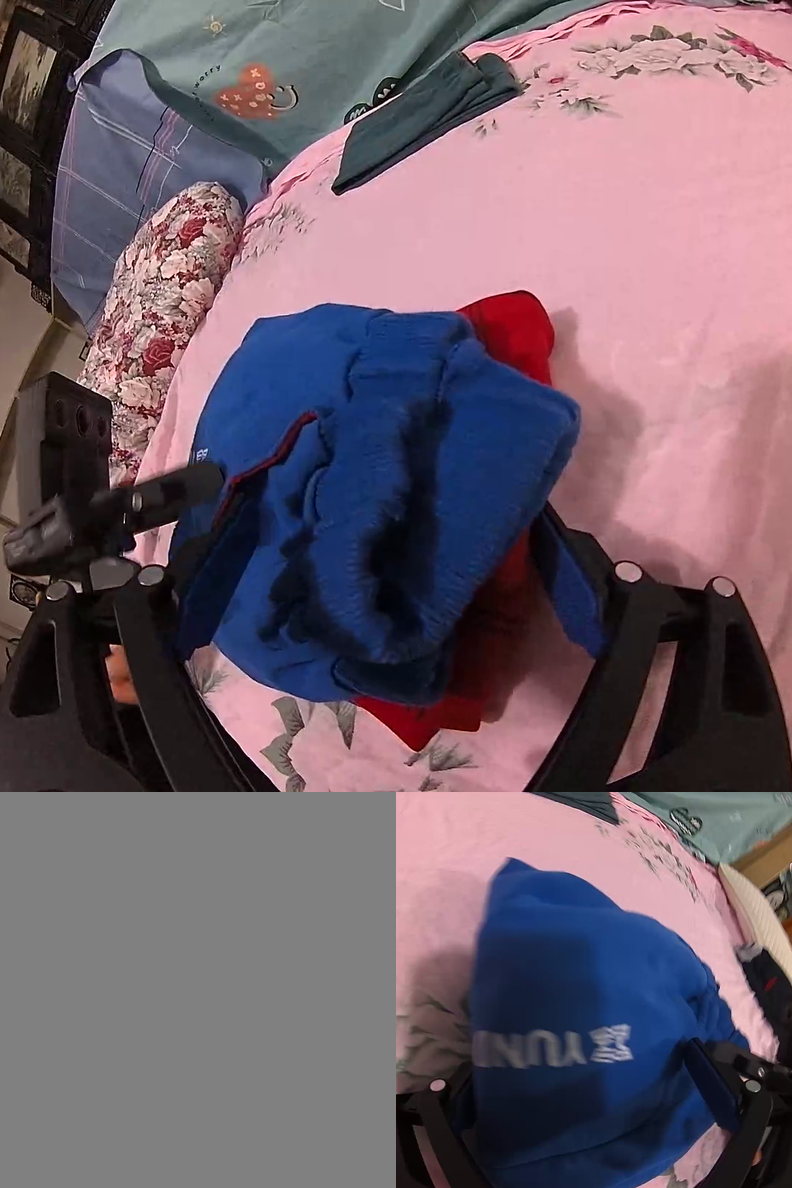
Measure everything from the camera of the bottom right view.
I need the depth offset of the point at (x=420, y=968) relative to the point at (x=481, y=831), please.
-6.0 cm

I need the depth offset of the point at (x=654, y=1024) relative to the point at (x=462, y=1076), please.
2.4 cm

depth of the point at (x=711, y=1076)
8.0 cm

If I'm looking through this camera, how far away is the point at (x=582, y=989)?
8.4 cm

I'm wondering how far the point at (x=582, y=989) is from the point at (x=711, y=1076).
6.5 cm

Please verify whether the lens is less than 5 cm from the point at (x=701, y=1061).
nope

